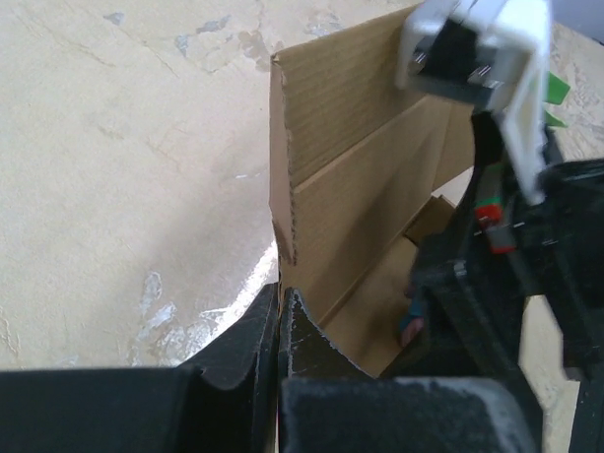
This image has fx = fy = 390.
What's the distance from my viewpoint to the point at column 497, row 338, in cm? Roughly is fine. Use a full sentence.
The point at column 497, row 338 has a depth from the camera of 12 centimeters.
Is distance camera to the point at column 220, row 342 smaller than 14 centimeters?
Yes.
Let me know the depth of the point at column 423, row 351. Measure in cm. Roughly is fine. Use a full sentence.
The z-distance from the camera to the point at column 423, row 351 is 15 centimeters.
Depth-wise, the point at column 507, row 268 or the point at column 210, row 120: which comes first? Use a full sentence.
Of the point at column 210, row 120 and the point at column 507, row 268, the one nearer the lens is the point at column 507, row 268.
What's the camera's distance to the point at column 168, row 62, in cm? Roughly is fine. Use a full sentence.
The point at column 168, row 62 is at a depth of 36 centimeters.
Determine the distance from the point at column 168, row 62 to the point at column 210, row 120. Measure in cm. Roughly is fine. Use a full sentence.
The point at column 210, row 120 lies at a distance from the point at column 168, row 62 of about 8 centimeters.
